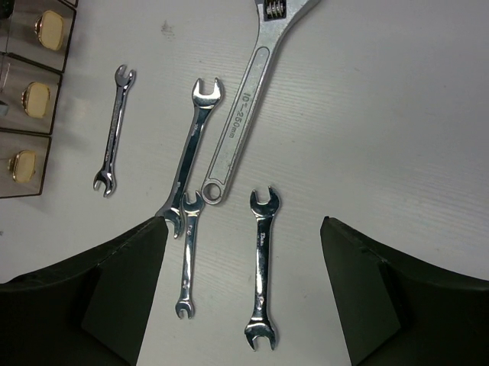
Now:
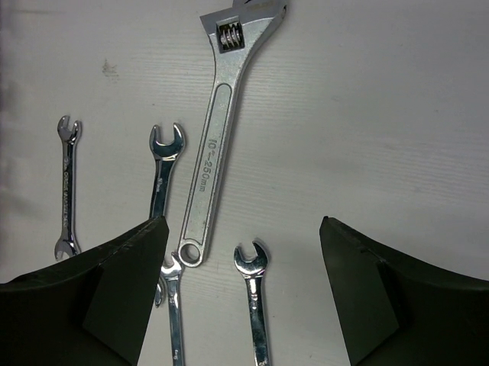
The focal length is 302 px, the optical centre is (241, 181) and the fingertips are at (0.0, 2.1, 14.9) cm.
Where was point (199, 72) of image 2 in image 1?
[243, 36]
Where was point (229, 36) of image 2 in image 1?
[274, 8]
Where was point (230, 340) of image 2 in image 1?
[235, 274]
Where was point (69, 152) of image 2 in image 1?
[121, 96]
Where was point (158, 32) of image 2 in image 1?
[214, 1]
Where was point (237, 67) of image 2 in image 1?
[277, 33]
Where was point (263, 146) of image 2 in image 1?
[290, 103]
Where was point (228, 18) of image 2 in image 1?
out of view
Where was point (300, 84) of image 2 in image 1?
[328, 54]
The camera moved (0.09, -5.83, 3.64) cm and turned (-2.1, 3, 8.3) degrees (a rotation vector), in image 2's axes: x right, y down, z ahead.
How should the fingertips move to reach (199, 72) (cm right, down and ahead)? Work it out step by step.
In image 1: (243, 36)
Lens distortion: small
Corrected for the turn = (243, 36) rotated by (2.1, -3, -8.3) degrees = (205, 24)
Disparity in y = 24 - 72 = -48 px
Pixels from centre = 24 - 181 = -157 px
Depth = (focal length × move down - pixels from centre × move ahead) / disparity = (302 × (-5.83) - (-157) × 3.64) / (-48) = (-1760.66 - (-571.48)) / (-48) = -1189.18 / (-48) = 24.8 cm
Right of the camera ≈ -3.5 cm
Down from the camera ≈ -9.1 cm
From the fingertips = (right, down, depth) - fingertips = (-3.5, -9.1, 24.8) - (0.0, 2.1, 14.9) = (-3.5, -11.2, 9.9) cm
Would the fingertips close on that exact spot? no
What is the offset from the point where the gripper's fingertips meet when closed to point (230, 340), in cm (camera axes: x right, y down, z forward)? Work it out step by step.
In image 1: (235, 274)
Lens distortion: small
Corrected for the turn = (235, 274) rotated by (2.1, -3, -8.3) degrees = (232, 263)
Disparity in y = 263 - 340 = -77 px
Pixels from centre = 263 - 181 = 82 px
Depth = (focal length × move down - pixels from centre × move ahead) / disparity = (302 × (-5.83) - 82 × 3.64) / (-77) = (-1760.66 - 298.48) / (-77) = -2059.14 / (-77) = 26.7 cm
Right of the camera = (x - centre x) × depth / focal length = (230 - 241) × 26.7 / 302 = -1.0 cm
Down from the camera = (y - centre y) × depth / focal length = (340 - 181) × 26.7 / 302 = 14.1 cm
From the fingertips = (right, down, depth) - fingertips = (-1.0, 14.1, 26.7) - (0.0, 2.1, 14.9) = (-1.0, 12.0, 11.8) cm
Would the fingertips close on that exact spot? no
